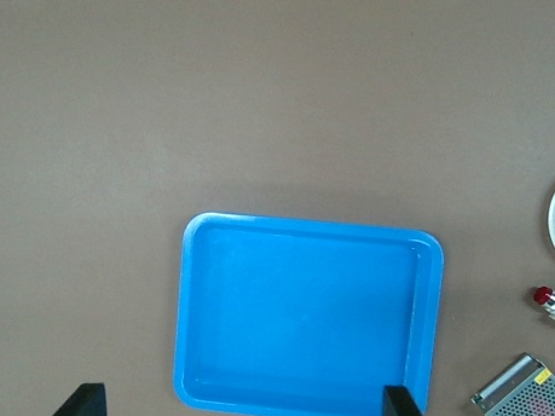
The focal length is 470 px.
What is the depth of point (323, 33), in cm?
60.9
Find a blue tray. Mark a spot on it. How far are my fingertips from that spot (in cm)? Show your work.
Where the fingertips would meet: pixel (244, 412), depth ≈ 16.4 cm
Blue tray: pixel (306, 315), depth ≈ 63.4 cm
Forward = object depth − fingertip depth = 63.4 − 16.4 = 47.0 cm
Right of the fingertips ≈ 5.5 cm
Down from the fingertips ≈ 4.6 cm
Straight-line distance = √(forward² + right² + down²) = √(47.0² + 5.5² + 4.6²) = 47.5 cm
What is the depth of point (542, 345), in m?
0.622
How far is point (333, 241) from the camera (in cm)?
62.5
